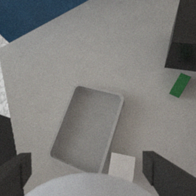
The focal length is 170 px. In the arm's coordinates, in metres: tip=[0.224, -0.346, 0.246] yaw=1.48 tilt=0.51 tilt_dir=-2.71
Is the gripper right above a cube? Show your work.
Cube: pixel (122, 166)
Spot straight below the gripper: (116, 162)
Offset right in the image ≈ 0.010 m
Offset up in the image ≈ -0.008 m
Image right, in the arm's axes = (cos(yaw), sin(yaw)) = (cos(1.48), sin(1.48)) = (0.091, 0.996)
Image up, in the arm's axes = (-sin(yaw), cos(yaw)) = (-0.996, 0.091)
Move = offset right · image right + offset up · image up = 0.010 · (0.091, 0.996) + (-0.008) · (-0.996, 0.091) = (0.009, 0.009) m
Goal = tip + move = (0.224, -0.346) + (0.009, 0.009) = (0.233, -0.337) m
Length of the move = √(0.009² + 0.009²) = 0.013 m
Lined up (within 0.02 m)? 0.013 < 0.02, so yes
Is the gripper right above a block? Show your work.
Block: pixel (179, 85)
Spot straight below the gripper: (116, 162)
Offset right in the image ≈ 0.140 m
Offset up in the image ≈ 0.147 m
Image right, in the arm's axes = (cos(yaw), sin(yaw)) = (cos(1.48), sin(1.48)) = (0.091, 0.996)
Image up, in the arm's axes = (-sin(yaw), cos(yaw)) = (-0.996, 0.091)
Move = offset right · image right + offset up · image up = 0.140 · (0.091, 0.996) + 0.147 · (-0.996, 0.091) = (-0.134, 0.153) m
Goal = tip + move = (0.224, -0.346) + (-0.134, 0.153) = (0.090, -0.193) m
Length of the move = √((-0.134)² + 0.153²) = 0.203 m
Lined up (within 0.02 m)? 0.203 ≥ 0.02, so no
